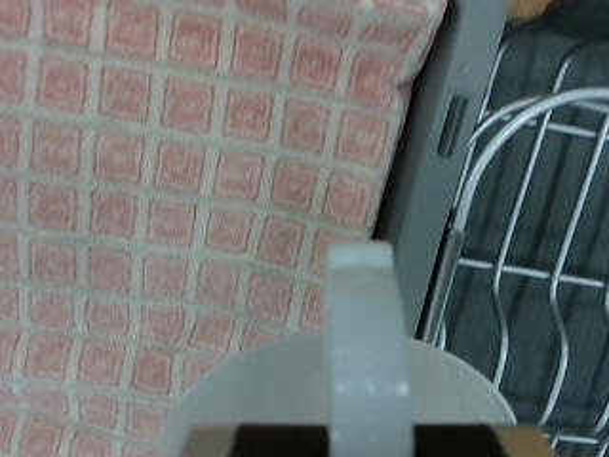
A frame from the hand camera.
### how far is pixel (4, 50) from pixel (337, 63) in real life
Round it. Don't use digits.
twelve centimetres

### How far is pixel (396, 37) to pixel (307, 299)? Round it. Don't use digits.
ten centimetres

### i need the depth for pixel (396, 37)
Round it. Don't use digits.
twenty centimetres

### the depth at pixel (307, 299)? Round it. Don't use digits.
twenty-three centimetres

